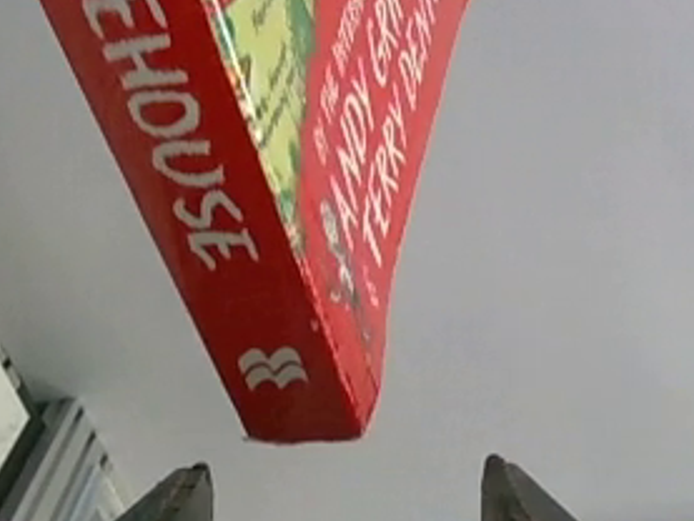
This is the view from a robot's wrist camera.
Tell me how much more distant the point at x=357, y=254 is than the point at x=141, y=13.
About 3.6 cm.
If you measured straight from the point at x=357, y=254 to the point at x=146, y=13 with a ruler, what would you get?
About 4.6 cm.
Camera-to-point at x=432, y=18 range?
About 19.3 cm.
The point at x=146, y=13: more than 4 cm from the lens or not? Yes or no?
Yes.
